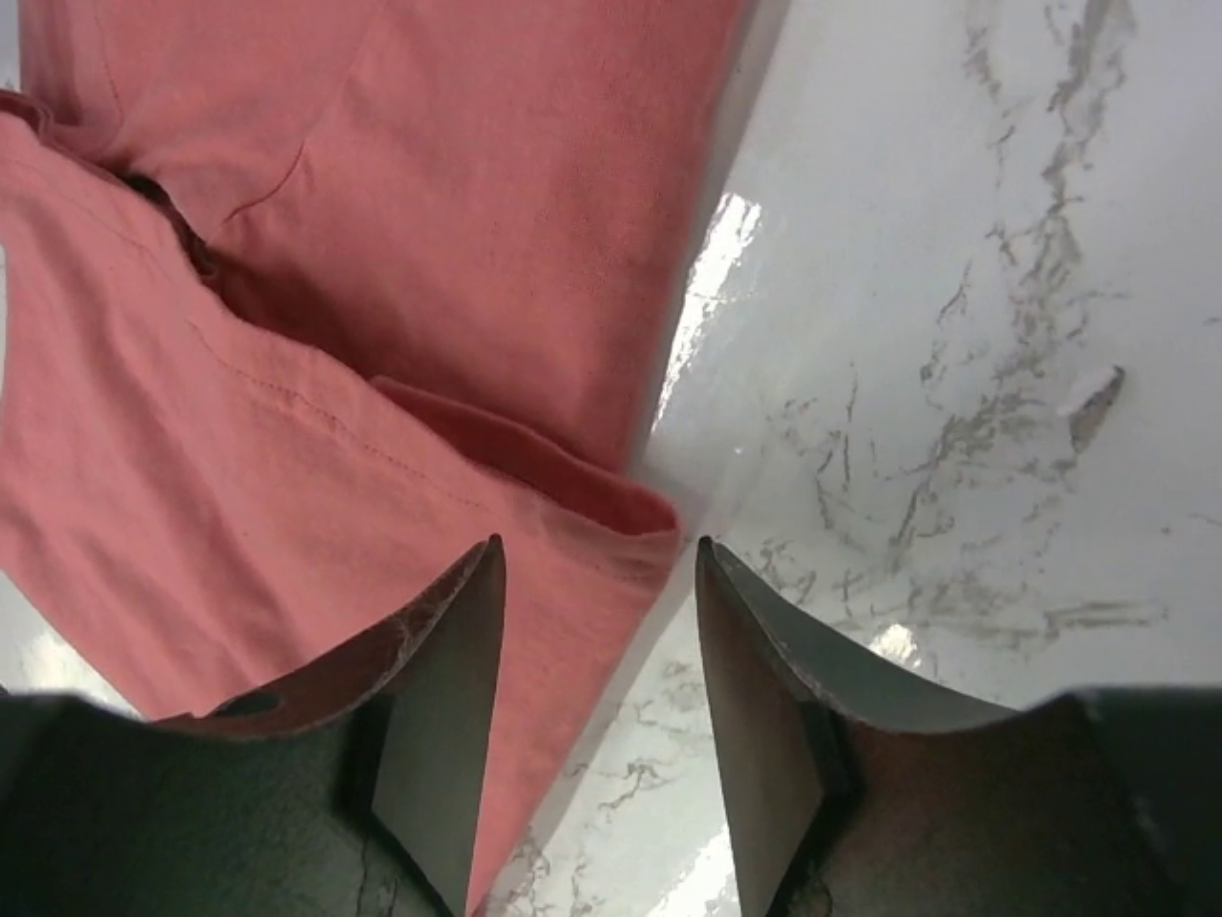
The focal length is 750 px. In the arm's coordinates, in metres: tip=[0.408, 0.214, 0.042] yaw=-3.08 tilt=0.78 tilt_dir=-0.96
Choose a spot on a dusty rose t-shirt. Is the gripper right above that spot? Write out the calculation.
Dusty rose t-shirt: pixel (440, 195)
Spot straight below the gripper: (627, 544)
Error right in the image ≈ -0.047 m
Error up in the image ≈ 0.074 m
Image right, in the arm's axes = (cos(yaw), sin(yaw)) = (cos(-3.08), sin(-3.08)) = (-0.998, -0.062)
Image up, in the arm's axes = (-sin(yaw), cos(yaw)) = (0.062, -0.998)
Move = error right * image right + error up * image up = -0.047 * (-0.998, -0.062) + 0.074 * (0.062, -0.998) = (0.051, -0.071) m
New position = tip + move = (0.408, 0.214) + (0.051, -0.071) = (0.459, 0.143) m
Distance to move = sqrt(0.051^2 + (-0.071)^2) = 0.087 m
Lined up (within 0.02 m)? 0.087 >= 0.02, so no
